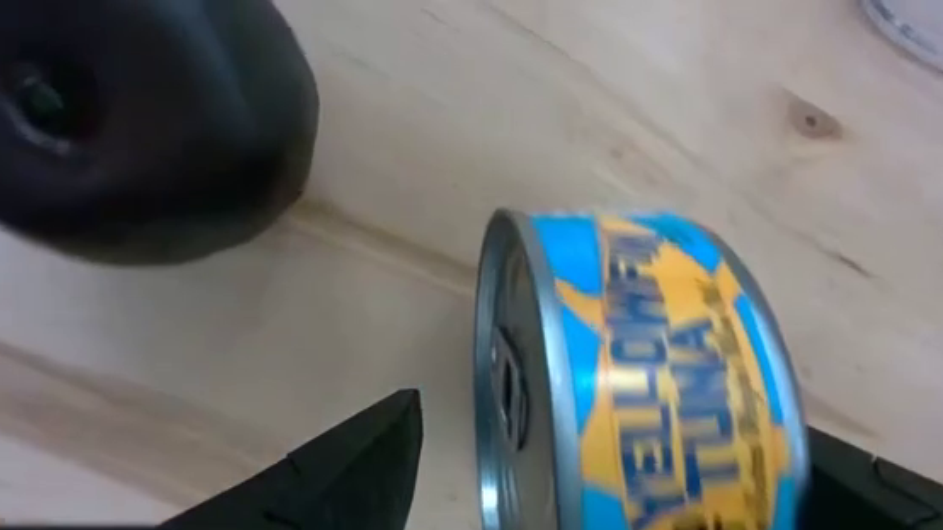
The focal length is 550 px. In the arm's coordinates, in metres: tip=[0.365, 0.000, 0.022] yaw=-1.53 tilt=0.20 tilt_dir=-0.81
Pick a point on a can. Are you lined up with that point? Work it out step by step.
Can: at (642, 440)
Spot straight below the gripper: (564, 407)
Error right in the image ≈ 0.000 m
Error up in the image ≈ 0.011 m (measured parallel to the ground, though from here the point appears below the landing spot)
Image right, in the arm's axes = (cos(yaw), sin(yaw)) = (cos(-1.53), sin(-1.53)) = (0.041, -0.999)
Image up, in the arm's axes = (-sin(yaw), cos(yaw)) = (0.999, 0.041)
Move = error right × image right + error up × image up = 0.000 × (0.041, -0.999) + 0.011 × (0.999, 0.041) = (0.011, 0.000) m
New position = tip + move = (0.365, 0.000) + (0.011, 0.000) = (0.376, 0.000) m
Distance to move = √(0.011² + 0.000²) = 0.011 m
Lined up (within 0.02 m)? 0.011 < 0.02, so yes
